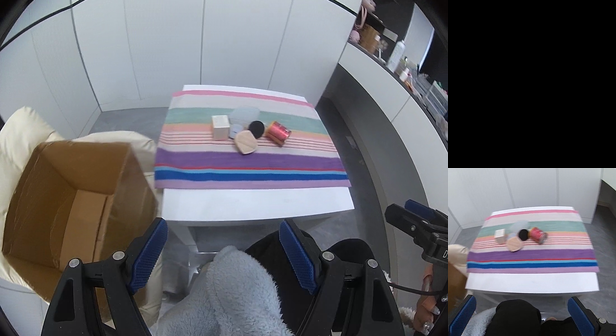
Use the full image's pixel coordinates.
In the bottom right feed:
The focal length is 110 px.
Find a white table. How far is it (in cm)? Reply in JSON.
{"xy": [531, 281], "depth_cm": 39.8}
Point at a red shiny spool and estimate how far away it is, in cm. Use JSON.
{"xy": [538, 235], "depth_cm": 44.1}
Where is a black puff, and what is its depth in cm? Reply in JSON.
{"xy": [523, 234], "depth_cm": 47.9}
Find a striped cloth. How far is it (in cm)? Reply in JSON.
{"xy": [533, 257], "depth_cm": 44.5}
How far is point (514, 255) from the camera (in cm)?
46.7
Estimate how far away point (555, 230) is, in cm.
50.1
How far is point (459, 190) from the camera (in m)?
0.89
